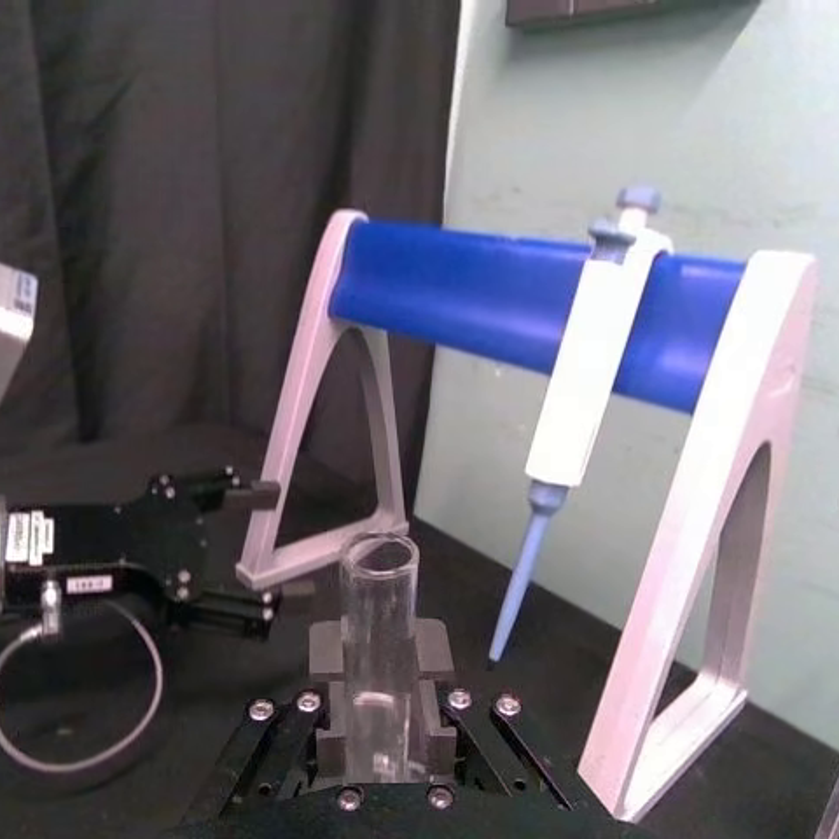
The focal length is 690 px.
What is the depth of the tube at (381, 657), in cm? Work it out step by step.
Actual size ~ 1.5 cm
Endpoints: (343, 658), (417, 657)
Size in the image = sqrt((417 - 343)**2 + (658 - 657)**2) = 74 px
Distance = focal length * actual size / size in the image = 690 * 1.5 / 74 = 14.0 cm
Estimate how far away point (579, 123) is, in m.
0.764
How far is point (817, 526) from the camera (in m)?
0.655
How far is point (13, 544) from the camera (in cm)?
32.8
